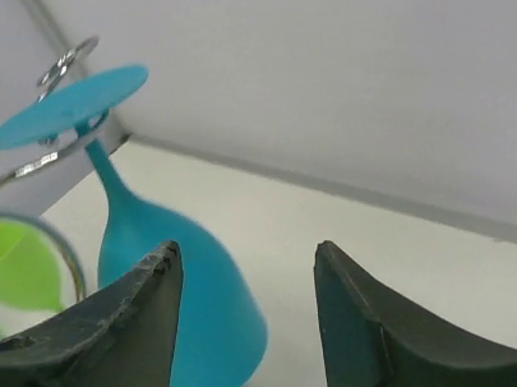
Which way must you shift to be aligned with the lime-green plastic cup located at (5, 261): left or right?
left
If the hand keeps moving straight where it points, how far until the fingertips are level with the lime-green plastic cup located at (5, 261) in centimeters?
17.6 centimeters
